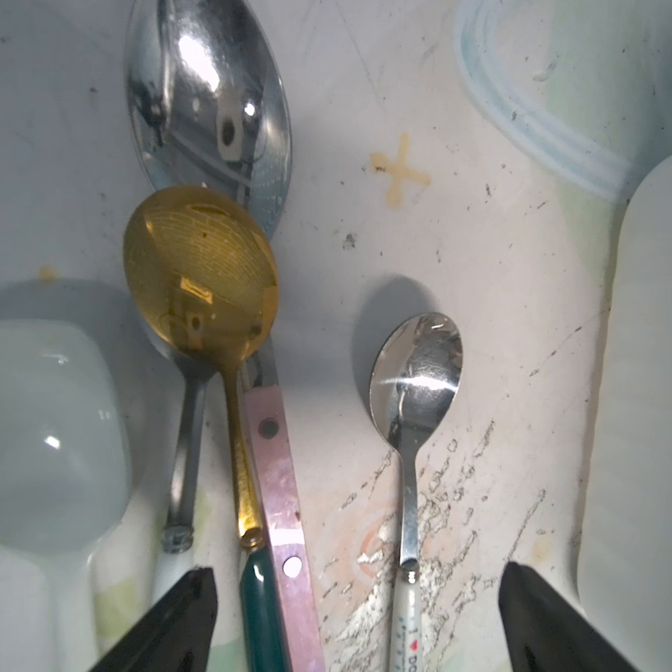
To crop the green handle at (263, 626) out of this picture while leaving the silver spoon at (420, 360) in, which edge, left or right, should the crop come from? left
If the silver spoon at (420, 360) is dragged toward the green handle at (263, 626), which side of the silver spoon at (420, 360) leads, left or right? left
